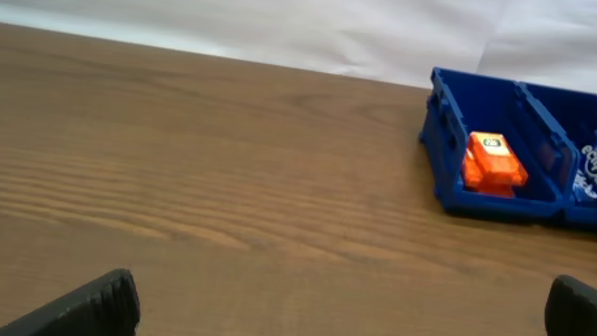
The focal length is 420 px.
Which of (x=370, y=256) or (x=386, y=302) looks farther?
(x=370, y=256)

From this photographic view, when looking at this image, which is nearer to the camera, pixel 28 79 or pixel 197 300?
pixel 197 300

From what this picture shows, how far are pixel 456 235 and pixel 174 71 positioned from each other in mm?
406

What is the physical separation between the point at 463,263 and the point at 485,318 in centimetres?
5.1

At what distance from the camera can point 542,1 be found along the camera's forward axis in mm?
517

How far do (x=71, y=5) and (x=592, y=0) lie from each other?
2.326ft

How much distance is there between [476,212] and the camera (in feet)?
1.27

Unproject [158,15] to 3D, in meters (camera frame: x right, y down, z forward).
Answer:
(-0.194, -0.215, 0.598)

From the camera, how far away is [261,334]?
10.75 inches

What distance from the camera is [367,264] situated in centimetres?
32.7

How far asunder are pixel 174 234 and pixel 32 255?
92 mm

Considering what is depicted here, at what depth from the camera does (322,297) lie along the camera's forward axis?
29.9 cm

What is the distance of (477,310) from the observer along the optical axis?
0.989ft

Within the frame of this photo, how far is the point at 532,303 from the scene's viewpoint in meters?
0.31

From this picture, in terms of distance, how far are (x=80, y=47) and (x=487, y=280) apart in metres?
0.57

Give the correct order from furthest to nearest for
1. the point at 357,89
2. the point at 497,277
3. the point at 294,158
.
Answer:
the point at 357,89 → the point at 294,158 → the point at 497,277

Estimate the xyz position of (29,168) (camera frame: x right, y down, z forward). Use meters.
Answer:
(-0.228, -0.001, 0.380)

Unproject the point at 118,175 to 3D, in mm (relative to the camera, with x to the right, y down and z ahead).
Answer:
(-156, 6, 383)

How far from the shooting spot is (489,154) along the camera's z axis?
1.271ft

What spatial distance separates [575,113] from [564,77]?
0.482ft

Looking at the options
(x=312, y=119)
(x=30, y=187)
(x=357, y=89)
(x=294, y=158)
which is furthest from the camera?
(x=357, y=89)

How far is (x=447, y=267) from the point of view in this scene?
0.33 meters

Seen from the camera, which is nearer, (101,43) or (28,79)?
(28,79)
